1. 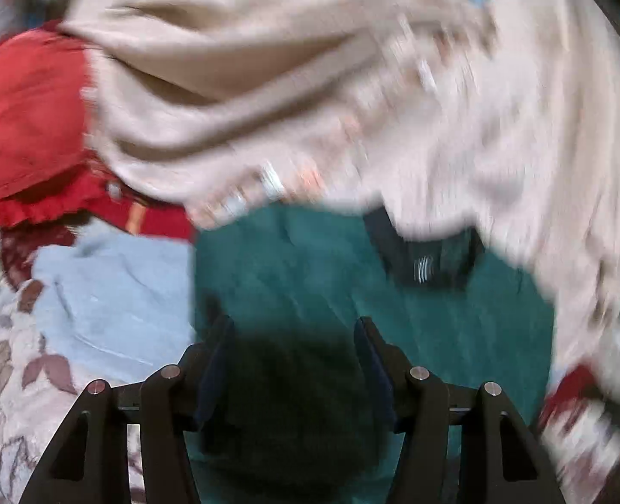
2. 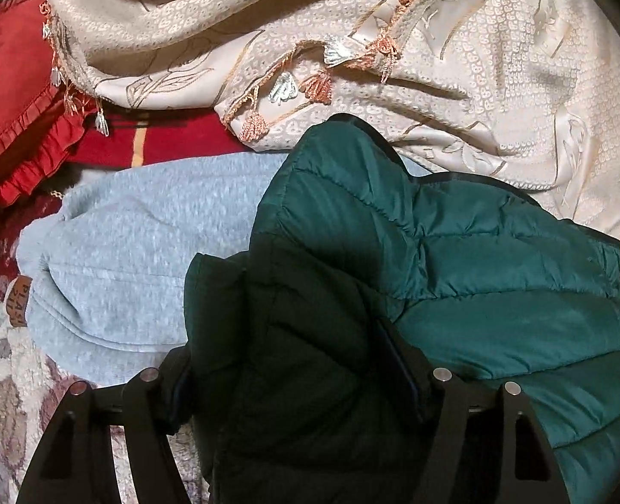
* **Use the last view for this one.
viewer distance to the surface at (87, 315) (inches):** 4
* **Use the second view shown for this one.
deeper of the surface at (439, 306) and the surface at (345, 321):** surface at (439, 306)
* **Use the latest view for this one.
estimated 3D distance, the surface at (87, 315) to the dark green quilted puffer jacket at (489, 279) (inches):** 10
